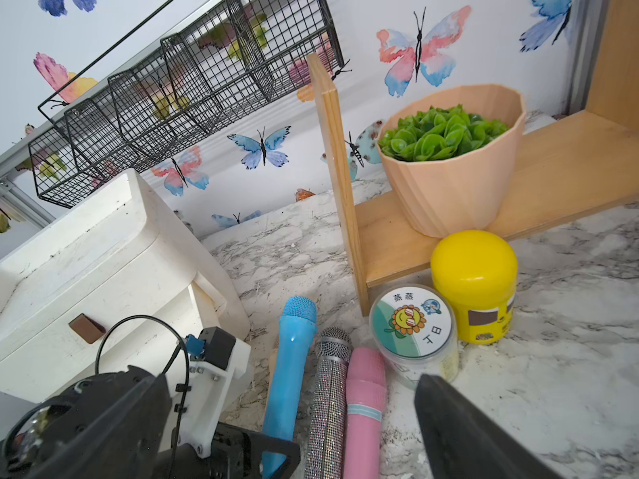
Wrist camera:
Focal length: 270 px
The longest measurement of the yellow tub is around 4.8 inches.
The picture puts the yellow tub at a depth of 10.1 inches.
